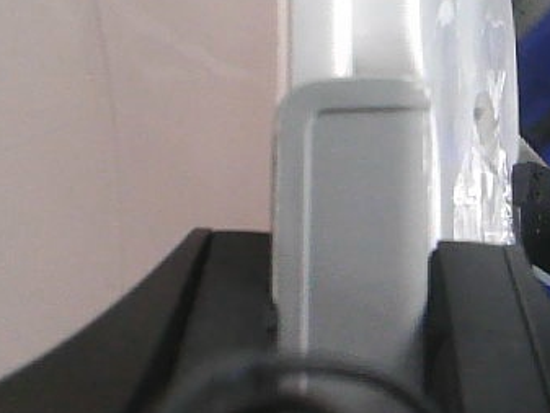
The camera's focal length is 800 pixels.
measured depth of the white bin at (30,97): 198 mm
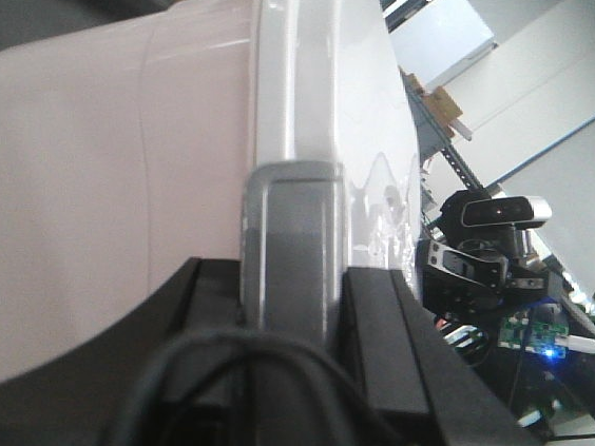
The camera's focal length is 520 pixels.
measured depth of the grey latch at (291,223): 99 mm
